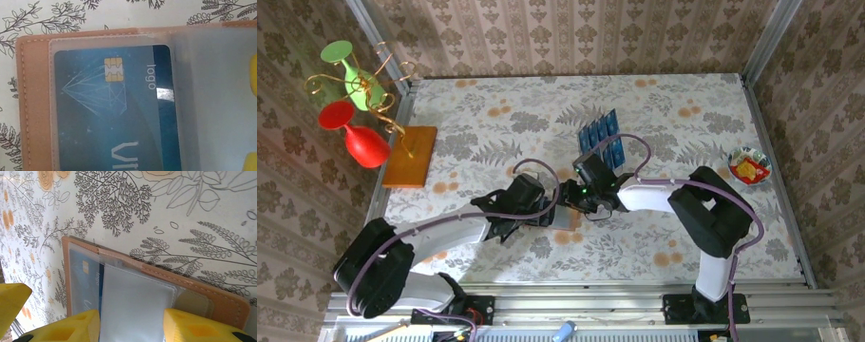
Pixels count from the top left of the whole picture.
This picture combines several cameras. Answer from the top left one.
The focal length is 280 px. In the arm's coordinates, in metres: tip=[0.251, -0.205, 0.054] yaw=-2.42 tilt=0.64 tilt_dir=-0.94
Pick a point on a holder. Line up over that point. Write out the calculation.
Holder: pixel (32, 130)
Where the gripper would land: (96, 156)
Offset right in the image ≈ -0.029 m
Offset up in the image ≈ 0.011 m
Image right, in the arm's axes = (cos(yaw), sin(yaw)) = (cos(-2.42), sin(-2.42)) = (-0.751, -0.661)
Image up, in the arm's axes = (-sin(yaw), cos(yaw)) = (0.661, -0.751)
Move = offset right * image right + offset up * image up = -0.029 * (-0.751, -0.661) + 0.011 * (0.661, -0.751) = (0.029, 0.011) m
Target = tip + move = (0.251, -0.205) + (0.029, 0.011) = (0.280, -0.194) m
Distance to move = sqrt(0.029^2 + 0.011^2) = 0.031 m
Lined up before the move (within 0.02 m)? 0.031 >= 0.02, so no
